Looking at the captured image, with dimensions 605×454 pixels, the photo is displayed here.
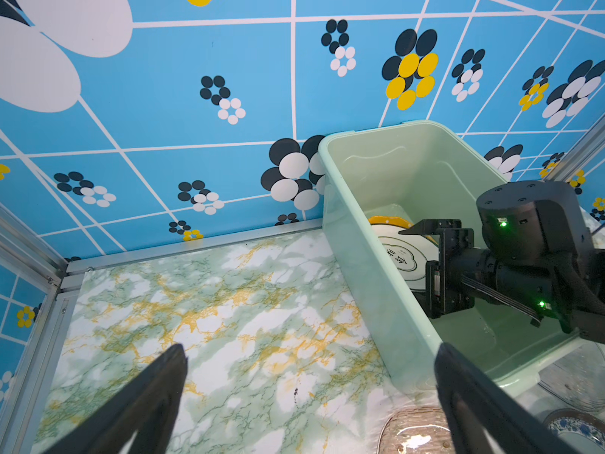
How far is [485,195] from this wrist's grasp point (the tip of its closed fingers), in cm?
27.3

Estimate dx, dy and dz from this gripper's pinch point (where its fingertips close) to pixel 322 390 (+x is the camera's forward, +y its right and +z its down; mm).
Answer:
(277, 28, 171)

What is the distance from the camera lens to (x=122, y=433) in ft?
0.228

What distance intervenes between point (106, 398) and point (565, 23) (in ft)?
2.831

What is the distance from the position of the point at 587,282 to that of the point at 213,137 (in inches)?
17.75

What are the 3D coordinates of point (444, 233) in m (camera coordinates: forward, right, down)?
(0.324, 0.184, 0.007)

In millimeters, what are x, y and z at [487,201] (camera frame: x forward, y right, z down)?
(258, 193, -25)

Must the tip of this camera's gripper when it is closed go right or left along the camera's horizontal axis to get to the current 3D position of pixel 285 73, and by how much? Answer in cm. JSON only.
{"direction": "left", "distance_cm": 2.5}

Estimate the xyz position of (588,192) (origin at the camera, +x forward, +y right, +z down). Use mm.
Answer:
(642, 755, -85)

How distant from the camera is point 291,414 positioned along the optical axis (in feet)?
1.173

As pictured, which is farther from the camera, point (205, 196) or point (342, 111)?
point (205, 196)

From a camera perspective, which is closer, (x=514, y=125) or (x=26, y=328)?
(x=26, y=328)

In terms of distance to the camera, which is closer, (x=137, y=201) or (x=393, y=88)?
(x=393, y=88)

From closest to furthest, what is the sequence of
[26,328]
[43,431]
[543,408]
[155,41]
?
[155,41] → [43,431] → [543,408] → [26,328]

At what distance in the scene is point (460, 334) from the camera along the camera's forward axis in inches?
16.82

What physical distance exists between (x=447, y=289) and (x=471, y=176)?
201 millimetres

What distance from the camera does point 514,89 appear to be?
0.457m

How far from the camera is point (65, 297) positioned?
0.446 meters

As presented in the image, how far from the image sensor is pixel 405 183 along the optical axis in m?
0.538

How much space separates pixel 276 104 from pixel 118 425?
1.218ft

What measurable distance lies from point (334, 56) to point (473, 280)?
12.71 inches

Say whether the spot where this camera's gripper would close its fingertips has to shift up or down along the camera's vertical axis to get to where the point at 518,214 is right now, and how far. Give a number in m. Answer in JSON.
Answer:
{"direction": "up", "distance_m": 0.056}

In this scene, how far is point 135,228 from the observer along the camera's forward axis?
47.3 cm

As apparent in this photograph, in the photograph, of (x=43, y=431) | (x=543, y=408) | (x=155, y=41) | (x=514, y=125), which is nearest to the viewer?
(x=155, y=41)

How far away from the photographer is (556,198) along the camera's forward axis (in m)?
0.212

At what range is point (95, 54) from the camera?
0.902 ft

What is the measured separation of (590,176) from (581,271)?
0.676 meters
